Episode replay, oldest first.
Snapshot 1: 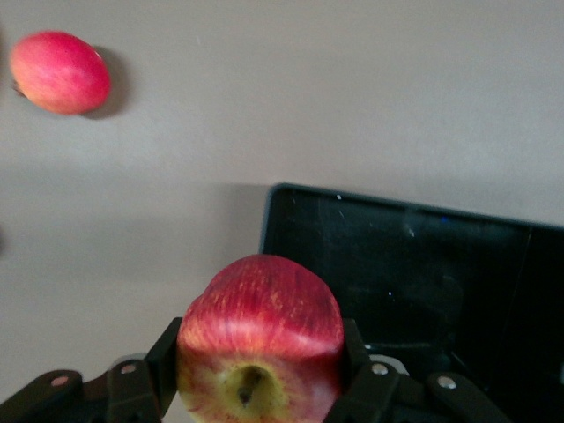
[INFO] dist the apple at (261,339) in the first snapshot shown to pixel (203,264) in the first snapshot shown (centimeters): 30.1
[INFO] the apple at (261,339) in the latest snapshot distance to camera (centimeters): 11.6
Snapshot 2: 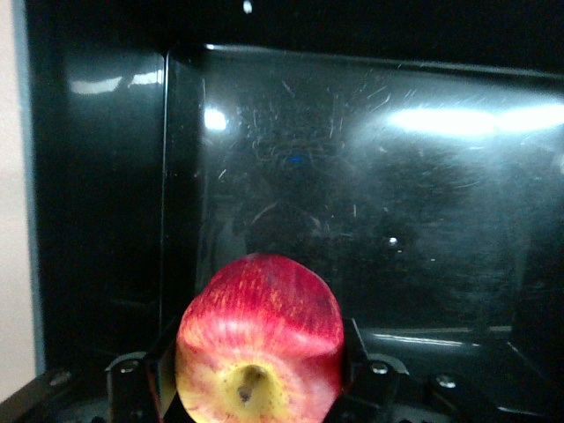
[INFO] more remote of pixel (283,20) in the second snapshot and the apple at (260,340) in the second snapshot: pixel (283,20) in the second snapshot
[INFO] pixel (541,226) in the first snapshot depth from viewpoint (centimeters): 36.2
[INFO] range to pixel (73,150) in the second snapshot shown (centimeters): 13.7
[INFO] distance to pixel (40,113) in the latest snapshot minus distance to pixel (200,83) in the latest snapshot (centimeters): -8.9
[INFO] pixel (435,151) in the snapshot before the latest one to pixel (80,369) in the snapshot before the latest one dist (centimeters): 50.5
